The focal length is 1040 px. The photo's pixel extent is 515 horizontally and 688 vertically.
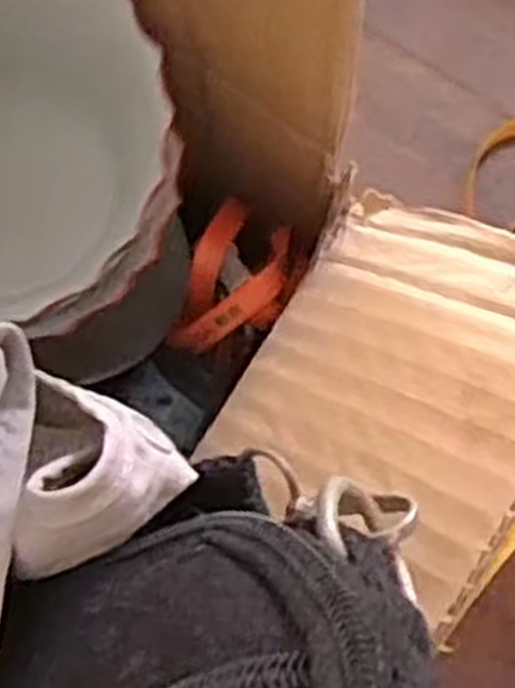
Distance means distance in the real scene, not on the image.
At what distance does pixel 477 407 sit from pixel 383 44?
544mm

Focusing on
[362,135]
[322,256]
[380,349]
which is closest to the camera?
[380,349]

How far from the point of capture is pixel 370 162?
0.681 m

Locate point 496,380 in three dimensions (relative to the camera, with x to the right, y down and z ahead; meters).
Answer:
(0.052, 0.008, 0.224)

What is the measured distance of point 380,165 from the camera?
682 mm

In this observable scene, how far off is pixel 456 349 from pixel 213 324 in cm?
11.1

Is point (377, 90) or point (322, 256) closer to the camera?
point (322, 256)

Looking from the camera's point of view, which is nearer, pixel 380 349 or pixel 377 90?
pixel 380 349

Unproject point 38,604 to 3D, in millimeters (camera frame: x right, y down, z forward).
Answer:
(-39, 46, 188)

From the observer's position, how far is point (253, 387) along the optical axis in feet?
0.885

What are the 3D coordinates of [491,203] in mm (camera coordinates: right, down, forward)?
(156, -94, 682)

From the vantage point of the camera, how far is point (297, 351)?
26.7cm

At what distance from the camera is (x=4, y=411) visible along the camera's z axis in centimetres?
19.6

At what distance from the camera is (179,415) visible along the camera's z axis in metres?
0.358

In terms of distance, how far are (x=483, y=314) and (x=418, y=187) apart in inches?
17.97

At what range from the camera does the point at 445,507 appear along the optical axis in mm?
214

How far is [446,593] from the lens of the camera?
0.675ft

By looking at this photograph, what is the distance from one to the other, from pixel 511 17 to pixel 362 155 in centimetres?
16.5

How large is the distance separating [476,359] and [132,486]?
0.284 ft

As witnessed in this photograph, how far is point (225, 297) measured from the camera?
32.9 cm

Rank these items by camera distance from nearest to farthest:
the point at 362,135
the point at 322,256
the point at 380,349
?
the point at 380,349
the point at 322,256
the point at 362,135

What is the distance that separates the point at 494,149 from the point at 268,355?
46.5 cm
